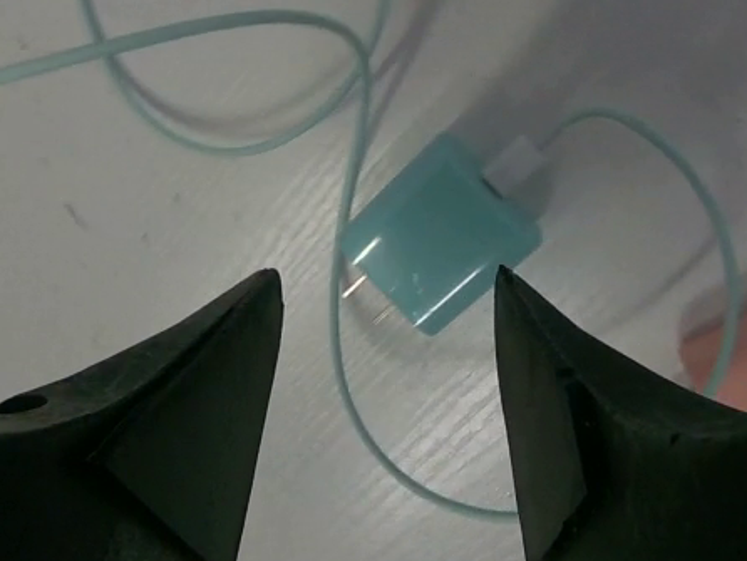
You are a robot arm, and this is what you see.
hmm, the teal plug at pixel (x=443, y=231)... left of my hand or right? Right.
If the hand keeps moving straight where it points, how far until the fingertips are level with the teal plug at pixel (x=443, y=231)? About 29 millimeters.
